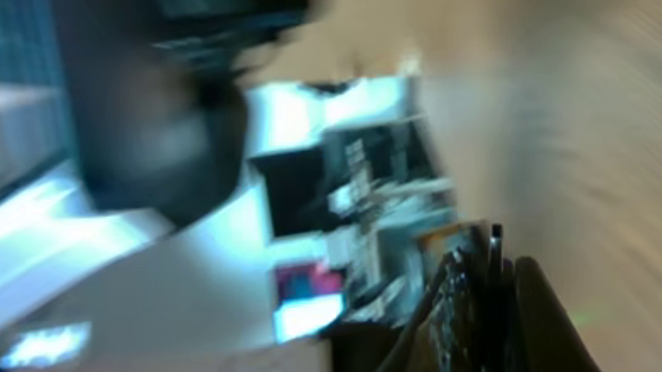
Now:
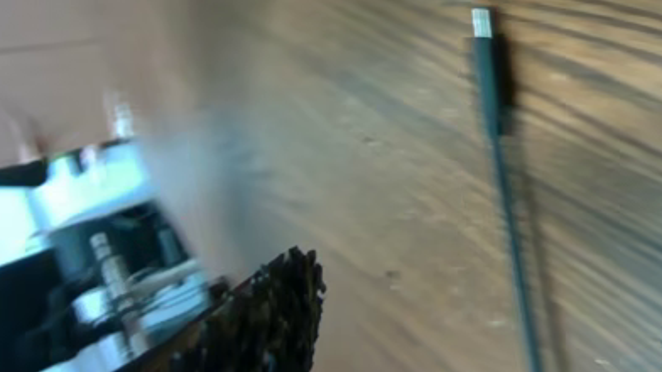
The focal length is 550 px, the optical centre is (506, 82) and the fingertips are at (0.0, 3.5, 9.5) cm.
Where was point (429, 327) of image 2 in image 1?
out of view
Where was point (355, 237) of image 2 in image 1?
out of view
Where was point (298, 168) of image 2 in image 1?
[612, 161]
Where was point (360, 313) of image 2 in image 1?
[652, 314]
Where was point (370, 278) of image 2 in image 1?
out of view
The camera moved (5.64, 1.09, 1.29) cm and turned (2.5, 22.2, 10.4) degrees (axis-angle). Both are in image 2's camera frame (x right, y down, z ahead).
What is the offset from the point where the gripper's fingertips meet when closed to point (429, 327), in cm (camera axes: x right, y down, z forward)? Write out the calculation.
Match in image 1: out of view, so can't triangulate
Estimated depth ≈ 21.3 cm
Right of the camera = (x − centre x) × depth ÷ focal length = (429 − 506) × 21.3 ÷ 550 = -3.0 cm
Down from the camera = (y − centre y) × depth ÷ focal length = (327 − 82) × 21.3 ÷ 550 = 9.5 cm
Offset = (right, down, depth) − fingertips = (-3.0, 9.5, 21.3) − (0.0, 3.5, 9.5) = (-3.0, 6.0, 11.8) cm
Would closing now pinch that exact spot? no
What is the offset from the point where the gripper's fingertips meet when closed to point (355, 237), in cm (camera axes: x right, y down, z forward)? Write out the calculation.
Match in image 1: out of view, so can't triangulate
Estimated depth ≈ 24.5 cm
Right of the camera = (x − centre x) × depth ÷ focal length = (355 − 506) × 24.5 ÷ 550 = -6.7 cm
Down from the camera = (y − centre y) × depth ÷ focal length = (237 − 82) × 24.5 ÷ 550 = 6.9 cm
Offset = (right, down, depth) − fingertips = (-6.7, 6.9, 24.5) − (0.0, 3.5, 9.5) = (-6.7, 3.4, 15.0) cm
Would closing now pinch that exact spot? no
